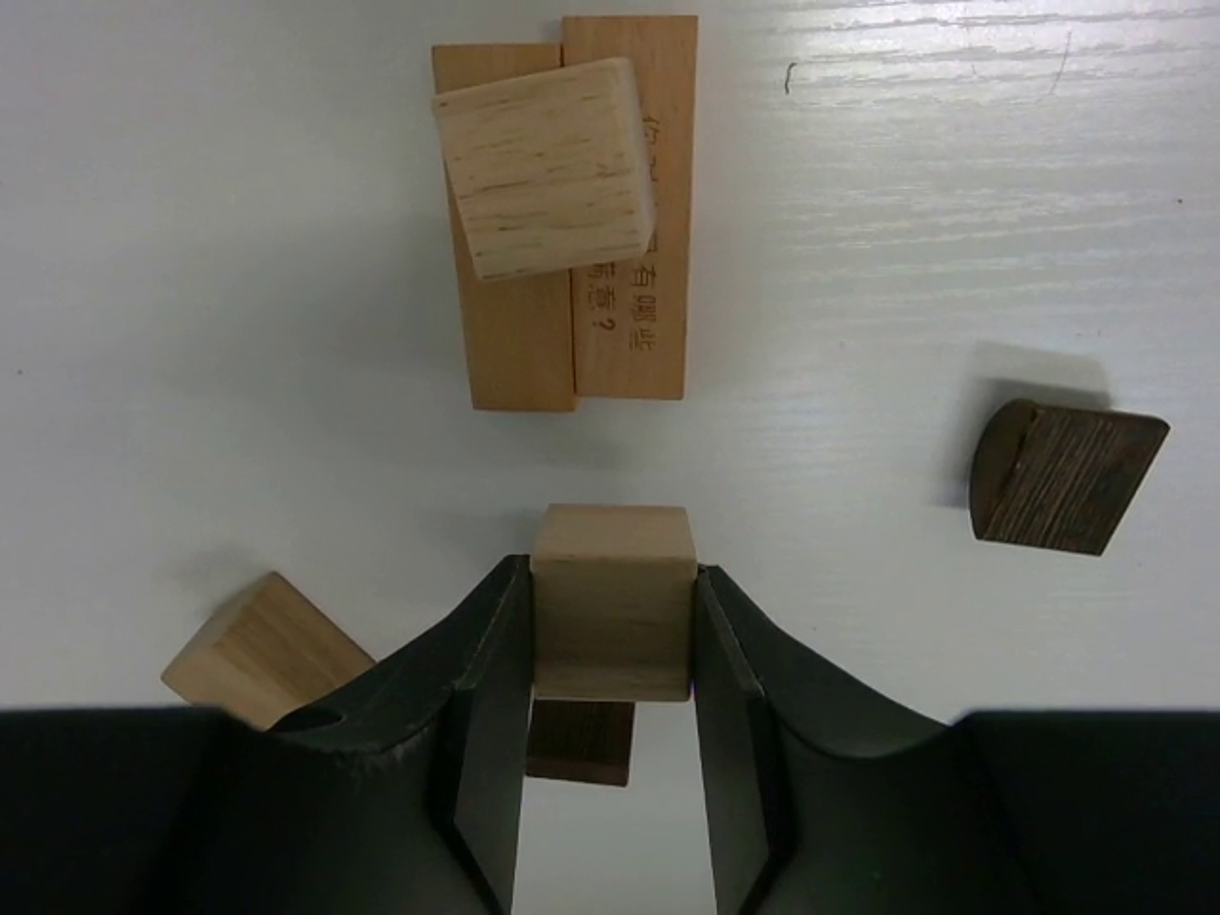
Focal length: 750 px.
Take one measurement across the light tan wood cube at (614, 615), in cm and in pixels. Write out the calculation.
Actual size ≈ 3.8 cm
Opposite edges: (614, 508), (614, 700)
Size in the image = 700 − 508 = 192 px
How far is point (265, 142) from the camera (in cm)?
16.2
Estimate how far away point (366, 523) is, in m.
0.209
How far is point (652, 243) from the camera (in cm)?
15.0
